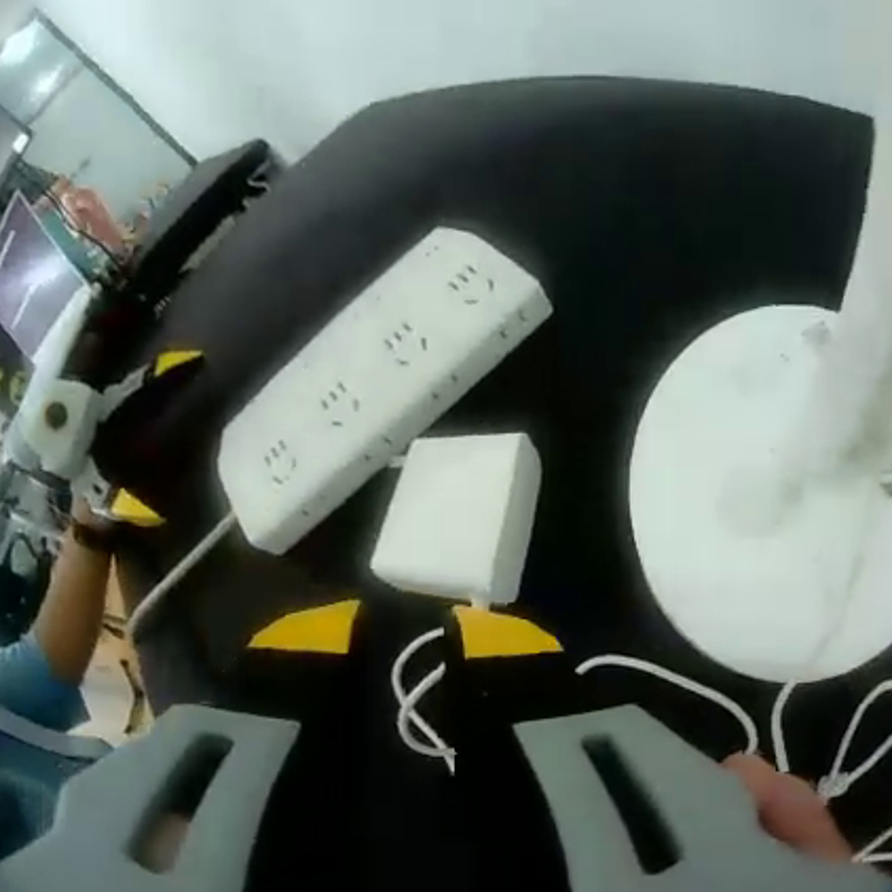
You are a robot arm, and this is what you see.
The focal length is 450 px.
**Question:** Using screen coordinates where y increases downward, is the dy needed to move a cursor from the plug @ 461,514 to the power strip @ 383,375 positive or negative?
**Answer:** Negative.

**Question:** In top-left-origin pixel coordinates, is the y of the plug @ 461,514 minus the y of the power strip @ 383,375 negative or positive?
**Answer:** Positive.

